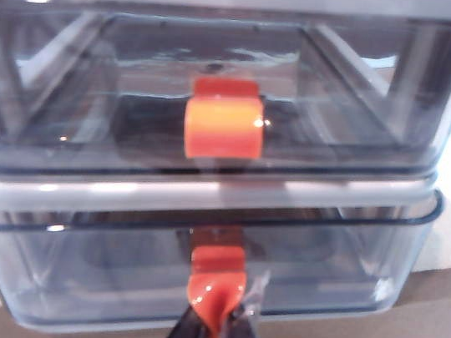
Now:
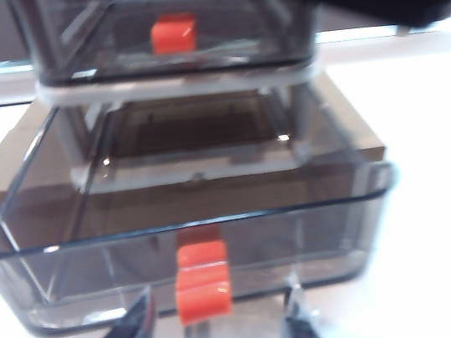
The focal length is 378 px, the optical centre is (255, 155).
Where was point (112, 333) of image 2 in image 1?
on the gripper
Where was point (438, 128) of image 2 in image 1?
out of view
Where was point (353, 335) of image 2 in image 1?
out of view
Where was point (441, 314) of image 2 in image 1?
out of view
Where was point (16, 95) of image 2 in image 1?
out of view
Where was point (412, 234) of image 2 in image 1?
out of view
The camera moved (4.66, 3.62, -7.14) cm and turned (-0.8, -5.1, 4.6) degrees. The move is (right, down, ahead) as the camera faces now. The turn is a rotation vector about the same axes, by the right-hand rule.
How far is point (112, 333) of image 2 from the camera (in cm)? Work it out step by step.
Same point in image 1: it moves with the camera, so can't triangulate
Estimated depth ≈ 8.1 cm
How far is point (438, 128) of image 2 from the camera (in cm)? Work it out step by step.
Same point in image 1: out of view, so can't triangulate
Estimated depth ≈ 43.9 cm
